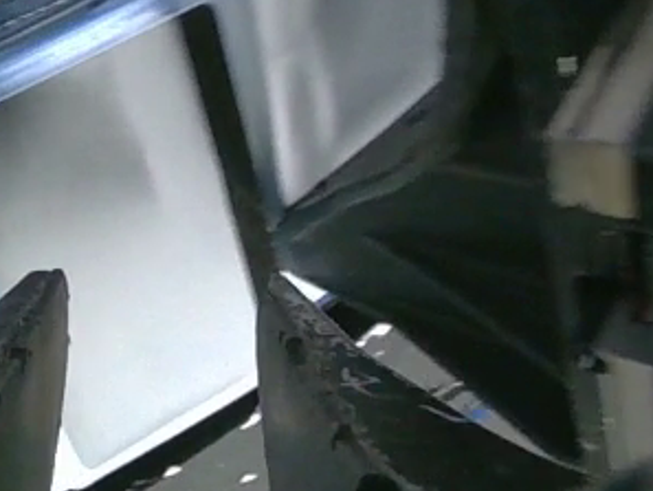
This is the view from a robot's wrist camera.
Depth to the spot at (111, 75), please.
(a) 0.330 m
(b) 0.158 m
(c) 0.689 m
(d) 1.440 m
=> b
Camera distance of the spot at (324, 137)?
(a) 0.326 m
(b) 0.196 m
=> b
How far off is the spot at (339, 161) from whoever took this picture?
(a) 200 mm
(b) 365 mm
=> a
